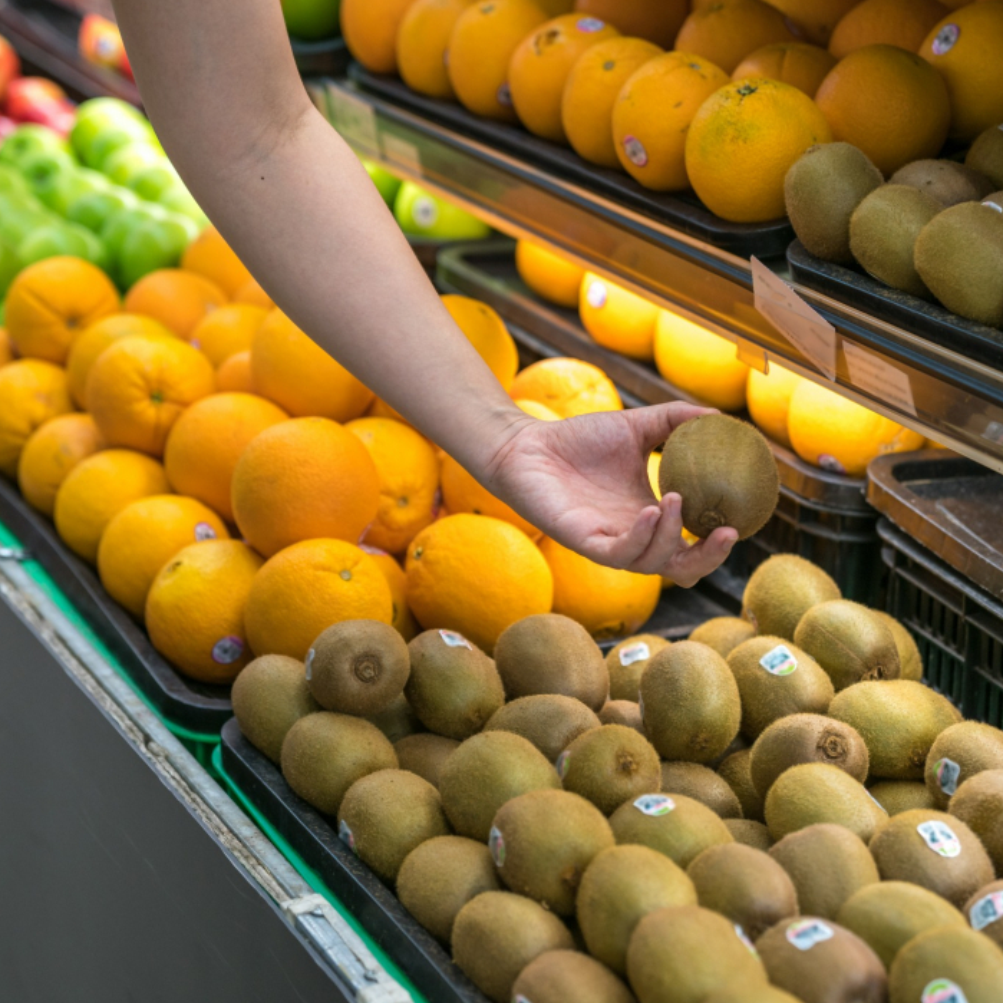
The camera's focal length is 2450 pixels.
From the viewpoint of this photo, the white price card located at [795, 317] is 1.2 metres away.
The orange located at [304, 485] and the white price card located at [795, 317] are 0.3 metres apart.
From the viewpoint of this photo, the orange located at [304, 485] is 1.4 metres away.
